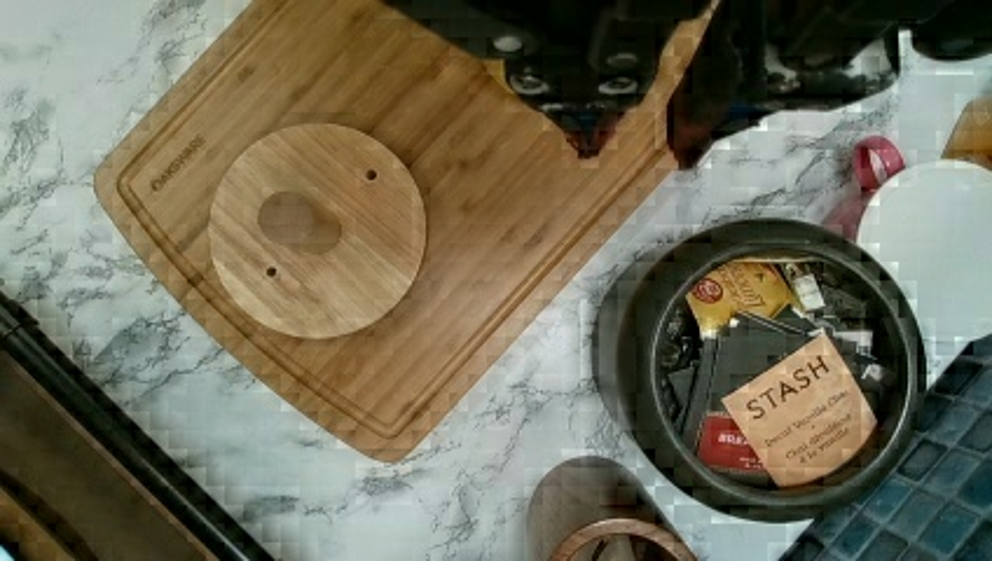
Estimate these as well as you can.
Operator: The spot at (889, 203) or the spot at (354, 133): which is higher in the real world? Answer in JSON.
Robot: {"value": "spot at (889, 203)"}
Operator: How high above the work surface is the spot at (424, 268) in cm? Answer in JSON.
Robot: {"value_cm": 1.9}
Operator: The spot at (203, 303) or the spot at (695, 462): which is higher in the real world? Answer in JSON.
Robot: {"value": "spot at (695, 462)"}
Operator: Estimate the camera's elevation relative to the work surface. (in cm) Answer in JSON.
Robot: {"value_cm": 51.7}
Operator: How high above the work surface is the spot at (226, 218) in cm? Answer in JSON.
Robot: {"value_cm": 4.4}
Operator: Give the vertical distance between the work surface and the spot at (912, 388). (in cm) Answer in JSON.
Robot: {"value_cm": 12.8}
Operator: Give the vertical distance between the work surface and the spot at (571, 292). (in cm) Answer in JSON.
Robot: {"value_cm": 0.0}
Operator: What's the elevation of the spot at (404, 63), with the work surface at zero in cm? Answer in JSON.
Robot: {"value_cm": 2.1}
